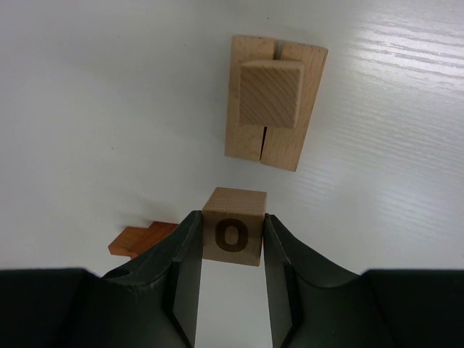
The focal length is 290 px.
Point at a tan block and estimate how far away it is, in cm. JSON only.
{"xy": [234, 212], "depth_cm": 13.4}
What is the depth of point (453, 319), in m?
0.030
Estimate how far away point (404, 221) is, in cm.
19.4
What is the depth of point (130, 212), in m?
0.263
